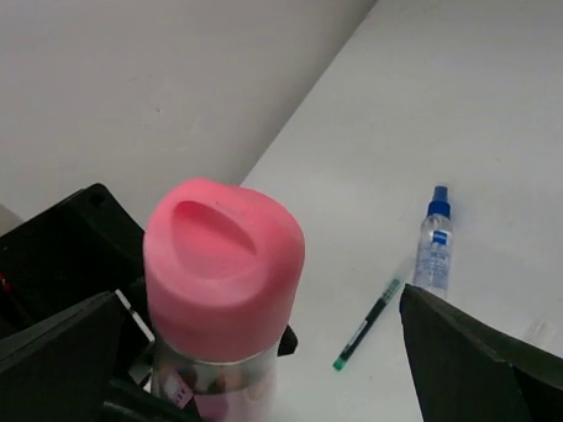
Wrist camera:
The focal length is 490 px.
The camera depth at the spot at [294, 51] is 82.7 centimetres.
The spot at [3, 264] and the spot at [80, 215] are 3.8 centimetres apart.
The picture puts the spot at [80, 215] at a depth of 21.9 centimetres.
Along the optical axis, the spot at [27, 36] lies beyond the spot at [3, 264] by 44.9 centimetres.
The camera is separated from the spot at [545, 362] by 8.6 centimetres.
